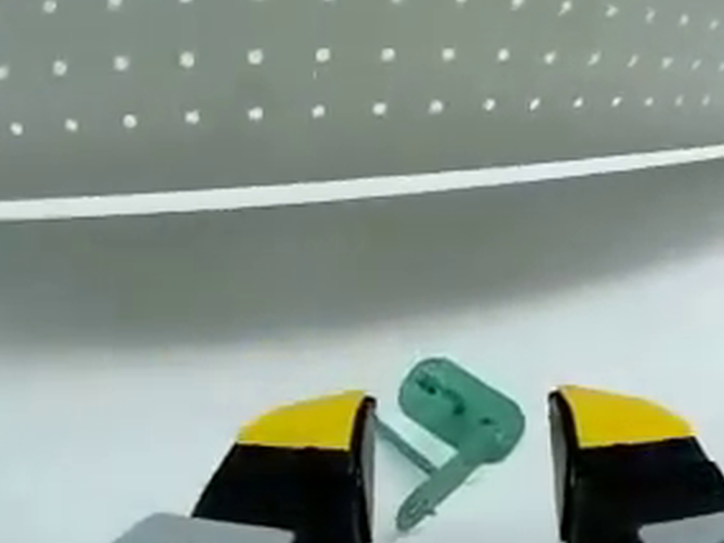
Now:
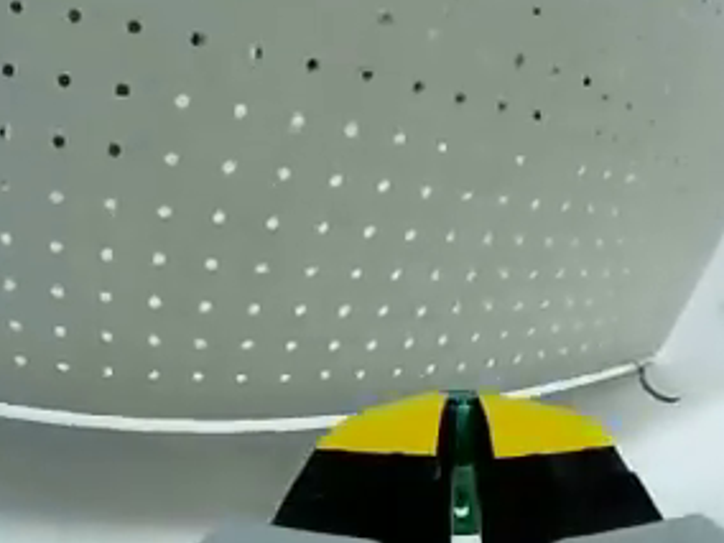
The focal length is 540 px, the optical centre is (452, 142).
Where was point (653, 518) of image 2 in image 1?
on the gripper
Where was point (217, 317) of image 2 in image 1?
[321, 7]
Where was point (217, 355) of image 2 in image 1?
[322, 73]
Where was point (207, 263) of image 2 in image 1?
out of view
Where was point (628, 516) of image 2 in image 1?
on the gripper
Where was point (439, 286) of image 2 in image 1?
out of view
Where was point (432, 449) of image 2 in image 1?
on the gripper
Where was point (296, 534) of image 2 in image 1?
on the gripper
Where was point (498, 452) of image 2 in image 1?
on the gripper
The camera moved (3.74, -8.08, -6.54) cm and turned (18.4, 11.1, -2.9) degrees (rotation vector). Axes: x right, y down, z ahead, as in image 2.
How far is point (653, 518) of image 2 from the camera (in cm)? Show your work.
Match in image 1: it moves with the camera, so can't triangulate
Depth ~ 5.4 cm
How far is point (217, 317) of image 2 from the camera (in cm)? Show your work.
Match in image 1: (321, 7)
Lens distortion: too large to triangulate
Depth ~ 24.5 cm
